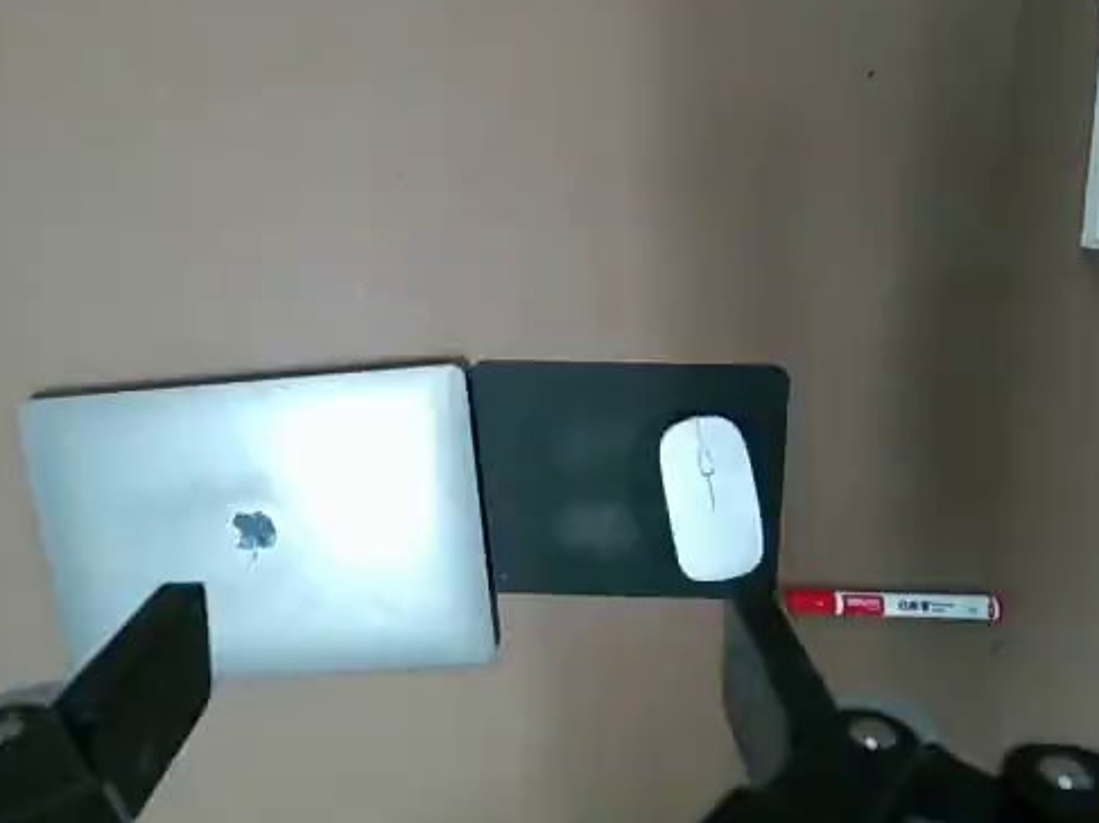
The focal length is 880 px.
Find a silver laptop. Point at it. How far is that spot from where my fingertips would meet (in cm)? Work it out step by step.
Where the fingertips would meet: at (473, 598), depth ≈ 15.6 cm
Silver laptop: at (317, 498), depth ≈ 59.2 cm
Ahead = object depth - fingertip depth = 59.2 - 15.6 = 43.6 cm
Right of the fingertips ≈ -12.8 cm
Down from the fingertips ≈ 7.4 cm
Total distance = √(ahead² + right² + down²) = √(43.6² + (-12.8)² + 7.4²) = 46.0 cm
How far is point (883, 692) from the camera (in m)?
0.606
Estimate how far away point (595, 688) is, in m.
0.614
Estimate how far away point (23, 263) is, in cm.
58.2
